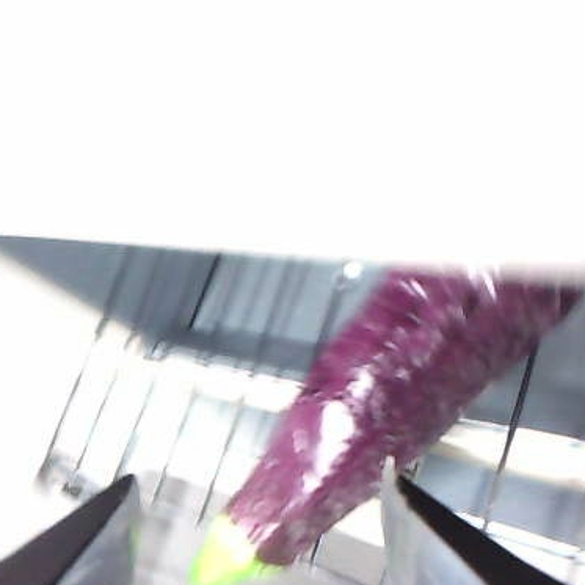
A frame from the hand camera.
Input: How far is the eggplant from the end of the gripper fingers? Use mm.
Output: About 55 mm from the eggplant.
